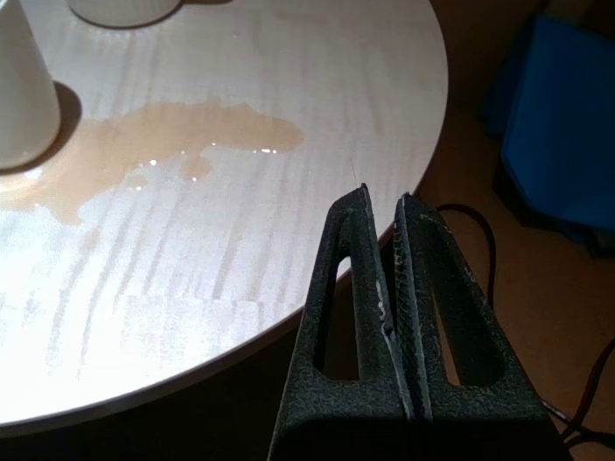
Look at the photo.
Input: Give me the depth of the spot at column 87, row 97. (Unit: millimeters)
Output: about 393 mm
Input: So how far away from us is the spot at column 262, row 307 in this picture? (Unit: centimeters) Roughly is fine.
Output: about 30 cm
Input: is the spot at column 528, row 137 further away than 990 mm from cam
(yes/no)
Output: no
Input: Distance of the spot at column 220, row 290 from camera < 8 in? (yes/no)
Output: no
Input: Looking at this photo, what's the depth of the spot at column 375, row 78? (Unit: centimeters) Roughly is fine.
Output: about 41 cm
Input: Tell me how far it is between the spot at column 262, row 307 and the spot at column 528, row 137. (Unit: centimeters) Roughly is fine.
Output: about 48 cm
